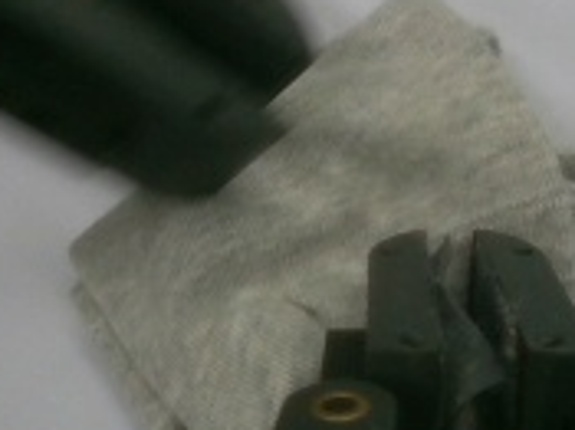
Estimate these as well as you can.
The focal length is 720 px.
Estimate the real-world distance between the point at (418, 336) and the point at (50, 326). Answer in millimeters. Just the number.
95
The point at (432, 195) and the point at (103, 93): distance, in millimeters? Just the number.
45
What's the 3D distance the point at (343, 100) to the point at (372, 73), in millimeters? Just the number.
8
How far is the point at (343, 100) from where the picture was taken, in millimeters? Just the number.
107
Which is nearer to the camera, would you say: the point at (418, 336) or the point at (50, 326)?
point at (418, 336)
